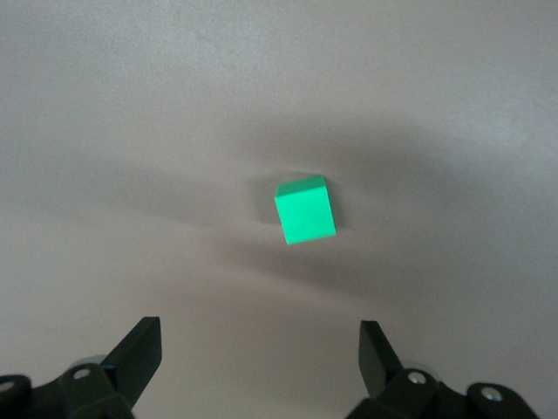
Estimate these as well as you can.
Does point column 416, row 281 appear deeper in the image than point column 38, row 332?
no
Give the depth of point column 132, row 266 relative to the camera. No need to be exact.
28 cm
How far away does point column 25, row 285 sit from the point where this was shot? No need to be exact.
29 cm
